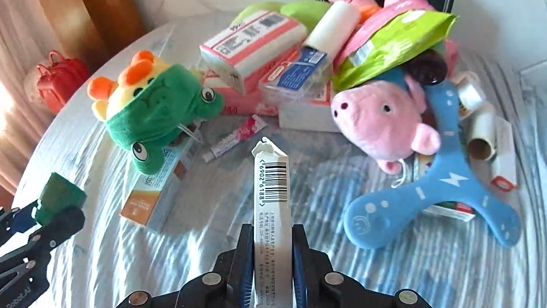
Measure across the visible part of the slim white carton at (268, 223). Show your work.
True span: about 1.6 cm
Edge pixels: (254, 224), (292, 223)
Span in the image = sqrt((292 - 254)^2 + (224 - 223)^2) = 38 px
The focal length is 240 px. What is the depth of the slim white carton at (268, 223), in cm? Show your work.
Distance = focal length * true span / span in the image = 240 * 1.6 / 38 = 10.1 cm
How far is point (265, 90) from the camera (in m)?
0.265
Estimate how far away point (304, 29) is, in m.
0.281
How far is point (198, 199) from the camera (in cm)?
27.2
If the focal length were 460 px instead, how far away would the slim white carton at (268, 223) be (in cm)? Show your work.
Distance = focal length * true span / span in the image = 460 * 1.6 / 38 = 19.4 cm
